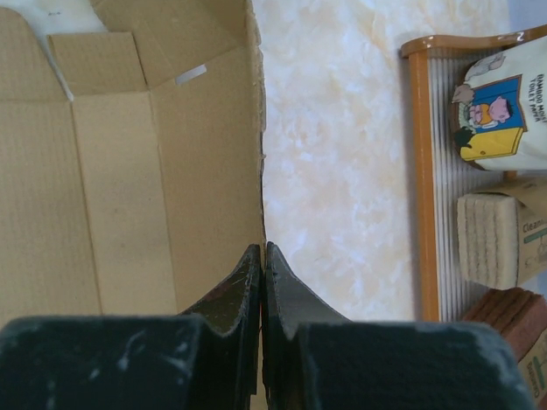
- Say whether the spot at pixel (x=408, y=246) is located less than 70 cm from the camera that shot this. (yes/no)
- Yes.
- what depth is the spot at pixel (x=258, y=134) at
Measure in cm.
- Around 17.8 cm.
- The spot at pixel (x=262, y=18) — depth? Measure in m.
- Around 0.267 m.
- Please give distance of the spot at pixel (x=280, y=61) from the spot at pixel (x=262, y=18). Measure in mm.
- Around 34 mm.
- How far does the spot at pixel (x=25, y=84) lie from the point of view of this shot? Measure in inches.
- Around 7.6 in.
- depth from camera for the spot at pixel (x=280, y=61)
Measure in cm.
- Around 27.8 cm.
